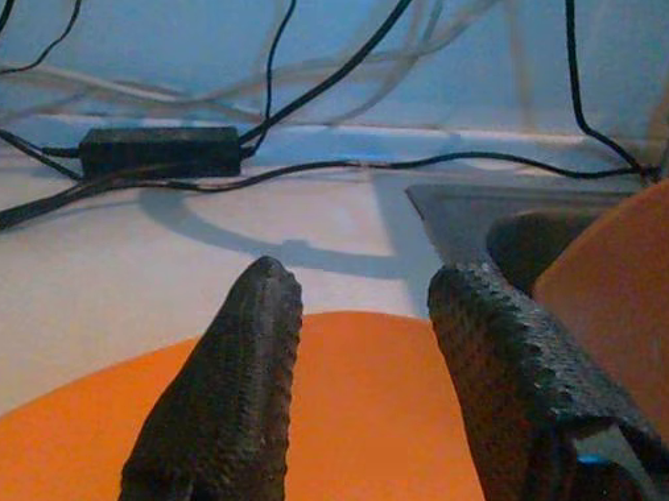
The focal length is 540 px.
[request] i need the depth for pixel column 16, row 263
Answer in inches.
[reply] around 12.2 inches
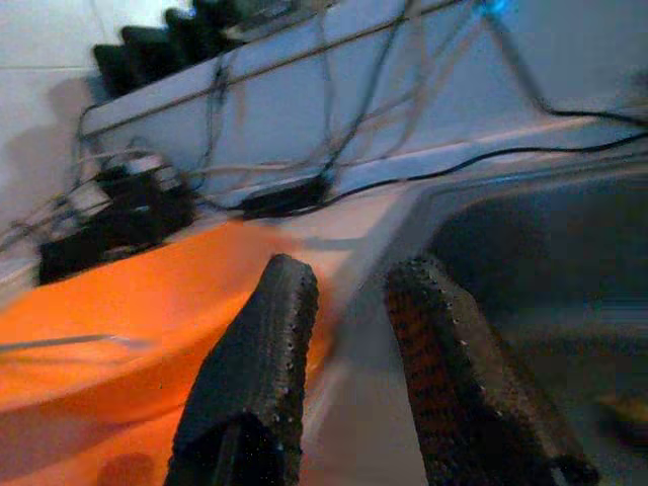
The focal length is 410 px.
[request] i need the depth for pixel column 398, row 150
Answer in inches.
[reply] around 22.5 inches
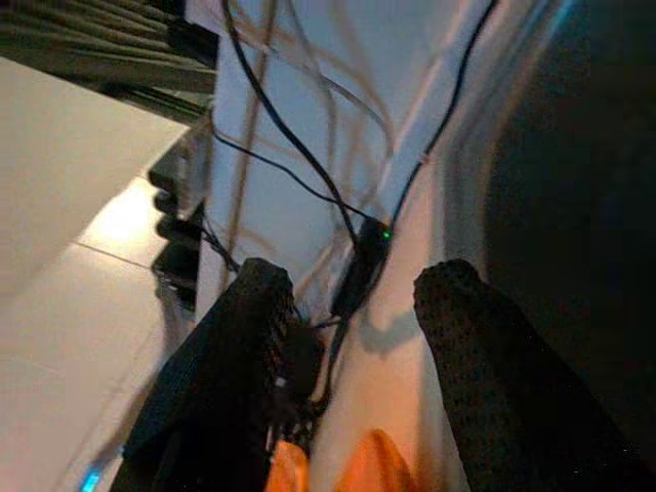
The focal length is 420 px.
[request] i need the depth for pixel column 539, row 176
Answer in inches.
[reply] around 11.0 inches
